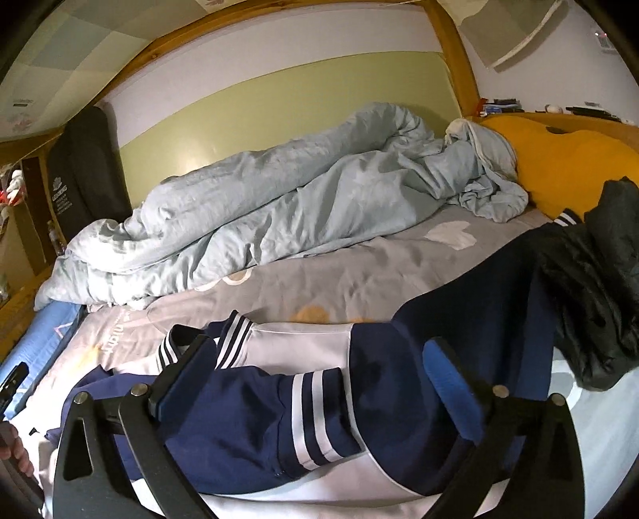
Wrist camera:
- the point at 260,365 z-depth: 28.0 centimetres
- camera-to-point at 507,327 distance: 17.8 centimetres
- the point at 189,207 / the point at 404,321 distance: 52.3 centimetres
